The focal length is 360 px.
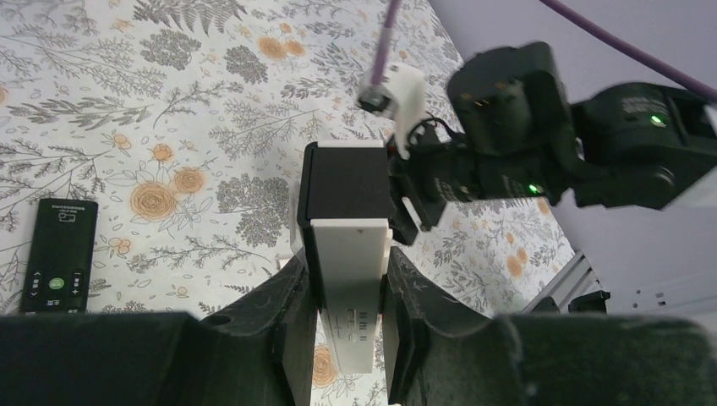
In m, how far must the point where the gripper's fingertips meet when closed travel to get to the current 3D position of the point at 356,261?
0.050

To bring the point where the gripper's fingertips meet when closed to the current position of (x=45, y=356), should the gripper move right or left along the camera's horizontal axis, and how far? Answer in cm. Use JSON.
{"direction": "left", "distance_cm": 2.5}

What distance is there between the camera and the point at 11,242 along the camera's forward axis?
0.928 feet

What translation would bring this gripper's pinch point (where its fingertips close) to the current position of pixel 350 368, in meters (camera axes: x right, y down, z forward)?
(-0.003, 0.058, 0.024)

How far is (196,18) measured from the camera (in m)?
0.468

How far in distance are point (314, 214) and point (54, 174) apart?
34.6cm

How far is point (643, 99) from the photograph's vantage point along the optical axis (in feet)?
0.804

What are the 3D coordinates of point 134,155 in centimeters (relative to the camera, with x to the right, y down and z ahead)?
(-22.5, -5.1, 35.9)

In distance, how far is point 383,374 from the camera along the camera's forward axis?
0.415 m

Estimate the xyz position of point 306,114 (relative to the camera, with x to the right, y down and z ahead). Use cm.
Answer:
(-7.5, -12.8, 50.7)

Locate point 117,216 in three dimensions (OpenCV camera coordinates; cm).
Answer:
(-22.2, 0.8, 33.0)

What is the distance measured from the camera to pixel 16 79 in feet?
1.079

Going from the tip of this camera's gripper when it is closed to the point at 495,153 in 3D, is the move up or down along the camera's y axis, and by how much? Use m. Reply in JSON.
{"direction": "up", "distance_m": 0.057}

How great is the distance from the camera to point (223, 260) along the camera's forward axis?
0.367 meters

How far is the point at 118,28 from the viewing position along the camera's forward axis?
0.403 metres

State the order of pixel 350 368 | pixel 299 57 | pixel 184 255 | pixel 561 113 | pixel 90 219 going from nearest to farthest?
1. pixel 350 368
2. pixel 561 113
3. pixel 90 219
4. pixel 184 255
5. pixel 299 57

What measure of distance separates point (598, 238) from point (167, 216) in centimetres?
81.0

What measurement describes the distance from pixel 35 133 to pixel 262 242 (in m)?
0.224

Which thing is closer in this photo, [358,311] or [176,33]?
[358,311]

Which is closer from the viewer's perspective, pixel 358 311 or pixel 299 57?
pixel 358 311

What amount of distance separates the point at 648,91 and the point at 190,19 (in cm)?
49.6

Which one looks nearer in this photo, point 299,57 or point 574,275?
point 299,57

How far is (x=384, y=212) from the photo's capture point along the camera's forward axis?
0.291 ft

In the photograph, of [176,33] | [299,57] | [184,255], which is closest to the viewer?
[184,255]

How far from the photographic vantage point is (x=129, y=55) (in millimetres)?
397

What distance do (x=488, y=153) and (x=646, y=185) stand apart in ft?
0.331

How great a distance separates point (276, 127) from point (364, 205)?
0.409 meters
